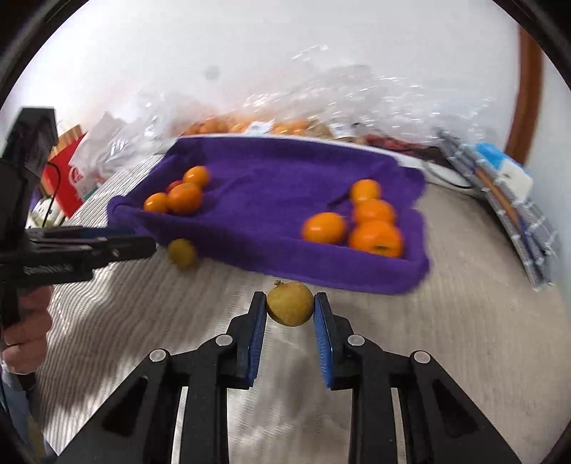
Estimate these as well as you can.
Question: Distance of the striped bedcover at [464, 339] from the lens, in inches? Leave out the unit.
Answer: 5.2

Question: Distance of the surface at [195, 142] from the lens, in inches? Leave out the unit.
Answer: 12.7

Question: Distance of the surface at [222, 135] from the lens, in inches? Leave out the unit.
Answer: 13.4

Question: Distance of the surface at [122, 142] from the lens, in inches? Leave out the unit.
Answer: 10.8

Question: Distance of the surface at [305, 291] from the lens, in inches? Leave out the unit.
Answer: 4.6

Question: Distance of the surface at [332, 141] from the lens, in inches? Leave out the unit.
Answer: 12.7

